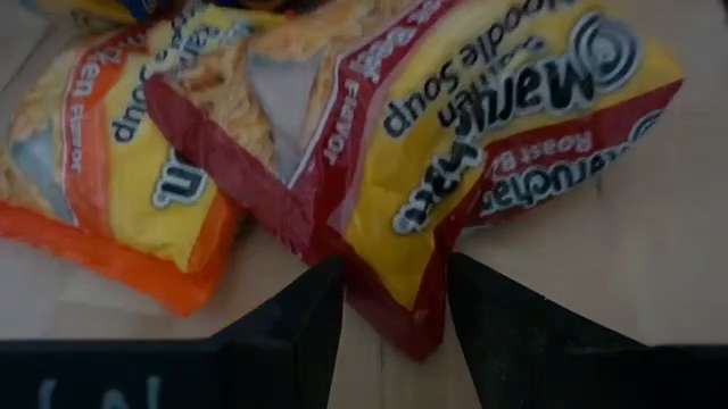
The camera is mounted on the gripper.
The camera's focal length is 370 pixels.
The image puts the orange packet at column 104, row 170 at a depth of 11.9 centimetres.
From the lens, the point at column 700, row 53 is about 14.9 centimetres away.
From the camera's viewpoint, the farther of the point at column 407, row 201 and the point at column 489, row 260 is the point at column 489, row 260.
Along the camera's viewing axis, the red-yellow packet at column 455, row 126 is 9.6 centimetres out.
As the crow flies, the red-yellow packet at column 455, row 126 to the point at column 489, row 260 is 5.0 centimetres.
